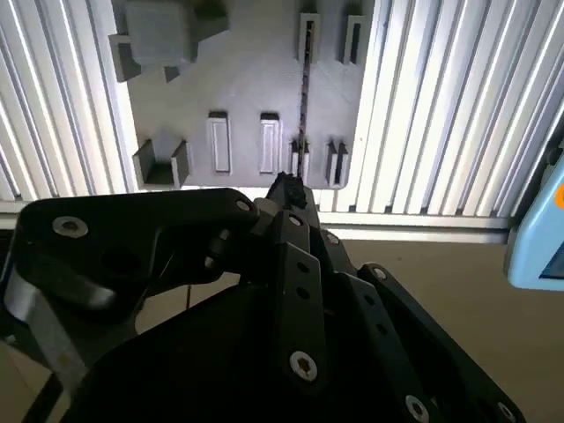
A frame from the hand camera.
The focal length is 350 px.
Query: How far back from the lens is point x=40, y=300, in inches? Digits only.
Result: 2.5
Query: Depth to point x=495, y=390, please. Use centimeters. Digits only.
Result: 8.3
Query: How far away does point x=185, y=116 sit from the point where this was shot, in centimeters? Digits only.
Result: 31.7
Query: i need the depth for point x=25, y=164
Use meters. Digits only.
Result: 0.349
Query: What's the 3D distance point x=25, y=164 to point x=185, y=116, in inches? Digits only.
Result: 7.0
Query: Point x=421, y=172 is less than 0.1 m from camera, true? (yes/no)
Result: No
